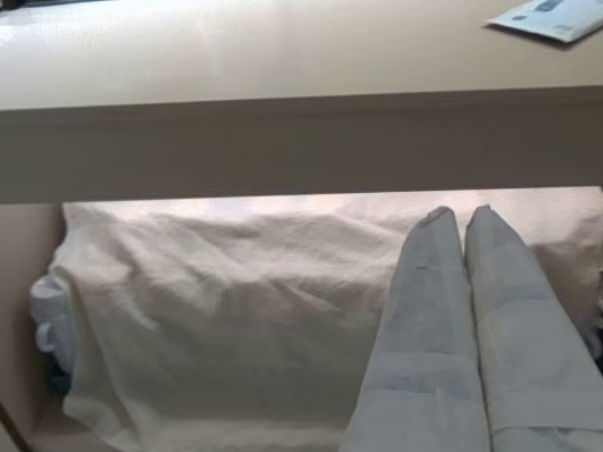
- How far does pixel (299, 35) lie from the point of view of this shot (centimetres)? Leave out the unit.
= 75.2
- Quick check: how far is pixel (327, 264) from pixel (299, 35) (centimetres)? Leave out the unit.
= 31.1
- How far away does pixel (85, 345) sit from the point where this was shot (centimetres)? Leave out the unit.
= 100.8
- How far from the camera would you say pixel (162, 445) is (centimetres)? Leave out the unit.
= 98.5
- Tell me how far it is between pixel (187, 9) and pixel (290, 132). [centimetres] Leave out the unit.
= 27.6
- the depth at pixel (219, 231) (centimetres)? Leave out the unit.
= 100.7
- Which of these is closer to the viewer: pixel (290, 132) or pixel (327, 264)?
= pixel (290, 132)
